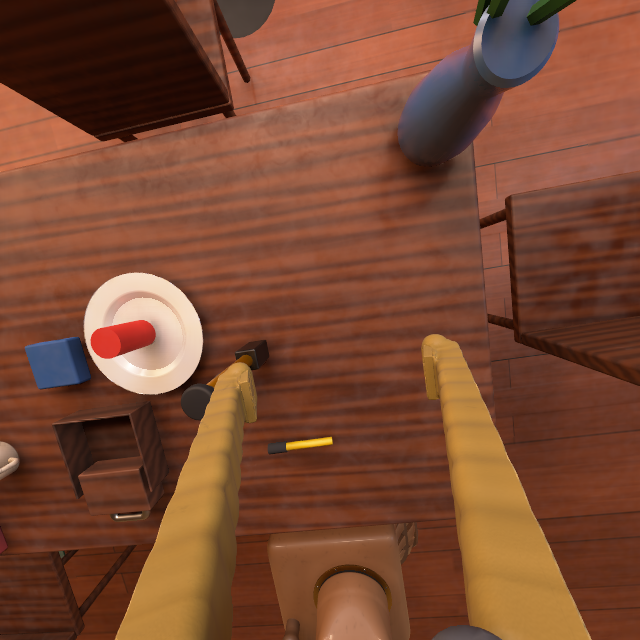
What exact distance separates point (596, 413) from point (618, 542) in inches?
29.42

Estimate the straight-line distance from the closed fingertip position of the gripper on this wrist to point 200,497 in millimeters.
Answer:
151

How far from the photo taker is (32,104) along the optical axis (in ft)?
4.19

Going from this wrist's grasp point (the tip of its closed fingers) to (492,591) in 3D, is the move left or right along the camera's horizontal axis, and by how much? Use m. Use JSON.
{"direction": "right", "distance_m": 0.019}

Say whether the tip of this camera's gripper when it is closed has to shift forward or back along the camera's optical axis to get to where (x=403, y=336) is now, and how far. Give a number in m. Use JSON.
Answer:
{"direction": "forward", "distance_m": 0.308}

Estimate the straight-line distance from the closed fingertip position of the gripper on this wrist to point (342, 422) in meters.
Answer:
0.39

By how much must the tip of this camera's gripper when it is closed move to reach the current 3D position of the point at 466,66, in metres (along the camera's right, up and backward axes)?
(0.139, 0.309, -0.050)

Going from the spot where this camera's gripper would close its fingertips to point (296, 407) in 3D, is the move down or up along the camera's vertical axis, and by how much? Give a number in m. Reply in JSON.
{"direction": "down", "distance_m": 0.145}

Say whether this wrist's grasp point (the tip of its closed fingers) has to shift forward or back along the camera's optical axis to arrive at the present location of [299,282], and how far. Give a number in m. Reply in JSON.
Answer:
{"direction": "forward", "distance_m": 0.306}

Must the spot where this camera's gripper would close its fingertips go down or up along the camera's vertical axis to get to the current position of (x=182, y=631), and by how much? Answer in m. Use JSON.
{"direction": "down", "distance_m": 0.018}

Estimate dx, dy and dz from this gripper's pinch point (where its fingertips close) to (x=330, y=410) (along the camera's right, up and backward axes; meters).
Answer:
(0.008, -0.150, -0.343)

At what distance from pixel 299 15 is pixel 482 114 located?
4.448ft

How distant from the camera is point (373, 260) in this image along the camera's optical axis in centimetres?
51.9

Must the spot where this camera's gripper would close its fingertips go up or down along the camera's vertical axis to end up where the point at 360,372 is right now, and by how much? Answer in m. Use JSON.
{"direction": "down", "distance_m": 0.065}

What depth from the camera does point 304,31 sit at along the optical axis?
1149 mm

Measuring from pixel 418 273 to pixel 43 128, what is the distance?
74.93 inches

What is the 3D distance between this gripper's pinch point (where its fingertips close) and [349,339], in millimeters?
320

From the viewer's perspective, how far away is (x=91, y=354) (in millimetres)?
573

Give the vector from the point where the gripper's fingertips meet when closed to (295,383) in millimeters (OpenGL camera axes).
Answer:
(-66, -91, -340)

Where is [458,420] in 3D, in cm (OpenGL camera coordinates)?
(5.6, -4.1, -10.9)
